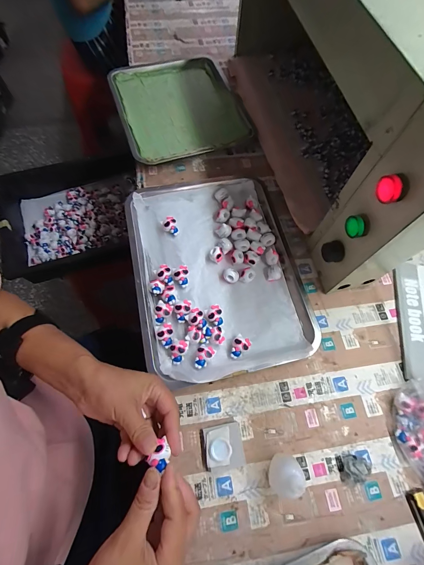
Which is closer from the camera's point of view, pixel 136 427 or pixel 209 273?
pixel 136 427

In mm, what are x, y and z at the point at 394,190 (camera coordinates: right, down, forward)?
(183, -92, 279)

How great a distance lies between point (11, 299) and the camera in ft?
1.191

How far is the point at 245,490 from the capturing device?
13.97 inches

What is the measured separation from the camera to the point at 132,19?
818 mm

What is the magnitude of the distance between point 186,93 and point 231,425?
2.367 feet

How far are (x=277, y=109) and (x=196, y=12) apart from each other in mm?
497

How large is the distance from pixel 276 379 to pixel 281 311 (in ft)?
0.340

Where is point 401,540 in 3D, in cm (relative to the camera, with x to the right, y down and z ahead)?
(23.4, 31.9, 34.4)

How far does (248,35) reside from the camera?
70.6cm

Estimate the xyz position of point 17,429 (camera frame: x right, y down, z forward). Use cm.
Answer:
(-19.5, 14.7, 28.0)

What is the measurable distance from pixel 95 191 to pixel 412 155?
773mm

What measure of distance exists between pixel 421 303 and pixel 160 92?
2.324 ft

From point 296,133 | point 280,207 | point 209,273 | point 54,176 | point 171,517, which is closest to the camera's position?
point 171,517

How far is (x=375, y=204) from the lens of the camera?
0.327 m

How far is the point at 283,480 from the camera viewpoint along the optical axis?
314 mm

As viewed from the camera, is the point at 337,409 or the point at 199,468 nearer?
the point at 199,468

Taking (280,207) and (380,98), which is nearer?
(380,98)

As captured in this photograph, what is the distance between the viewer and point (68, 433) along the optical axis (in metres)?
0.415

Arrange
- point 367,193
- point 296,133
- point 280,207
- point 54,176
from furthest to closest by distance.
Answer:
point 54,176 > point 296,133 > point 280,207 > point 367,193

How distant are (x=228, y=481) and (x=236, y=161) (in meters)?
0.550

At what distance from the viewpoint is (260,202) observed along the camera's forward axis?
53.0cm

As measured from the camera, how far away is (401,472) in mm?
372
